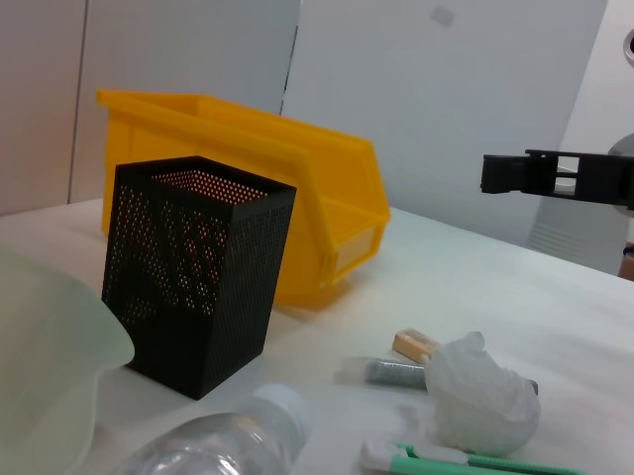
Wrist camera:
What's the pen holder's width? 9.7 centimeters.
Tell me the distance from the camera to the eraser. 40.9 centimeters.
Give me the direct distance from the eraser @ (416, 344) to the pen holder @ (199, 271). 17.5 centimeters.
